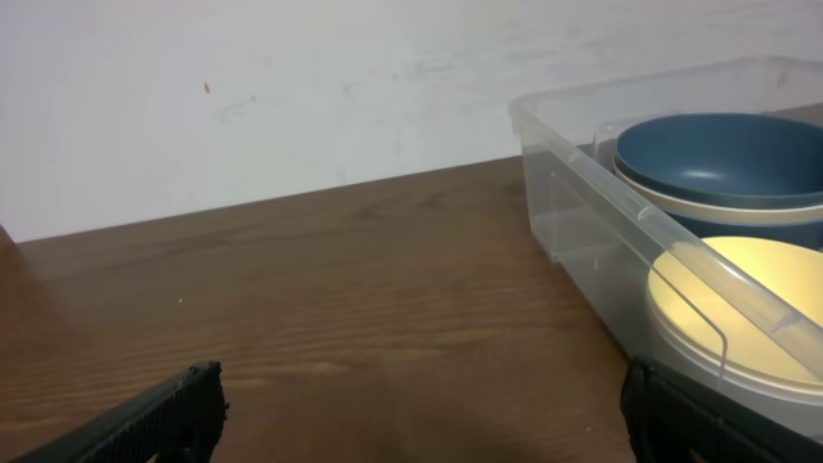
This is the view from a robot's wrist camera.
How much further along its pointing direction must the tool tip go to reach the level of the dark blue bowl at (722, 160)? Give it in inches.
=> 12.3 in
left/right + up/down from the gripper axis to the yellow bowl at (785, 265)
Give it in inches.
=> Right 9.1 in / down 2.4 in
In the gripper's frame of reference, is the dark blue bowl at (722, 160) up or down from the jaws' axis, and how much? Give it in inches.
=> Down 1.5 in
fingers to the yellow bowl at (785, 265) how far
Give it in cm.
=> 28.5 cm
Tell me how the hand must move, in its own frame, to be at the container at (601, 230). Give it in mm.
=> Right 121 mm / down 46 mm / forward 172 mm
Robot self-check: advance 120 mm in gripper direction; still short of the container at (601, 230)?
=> Yep
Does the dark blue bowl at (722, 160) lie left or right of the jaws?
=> Right
